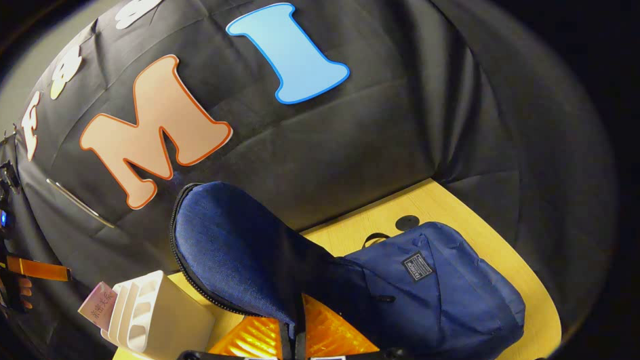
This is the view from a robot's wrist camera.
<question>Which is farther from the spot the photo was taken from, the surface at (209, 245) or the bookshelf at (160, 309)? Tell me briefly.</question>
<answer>That would be the bookshelf at (160, 309).</answer>
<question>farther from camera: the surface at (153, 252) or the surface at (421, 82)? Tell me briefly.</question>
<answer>That would be the surface at (153, 252).</answer>
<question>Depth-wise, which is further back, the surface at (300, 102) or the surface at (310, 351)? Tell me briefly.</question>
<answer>the surface at (300, 102)</answer>
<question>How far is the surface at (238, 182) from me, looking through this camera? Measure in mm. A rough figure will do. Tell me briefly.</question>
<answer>Maybe 423 millimetres.</answer>
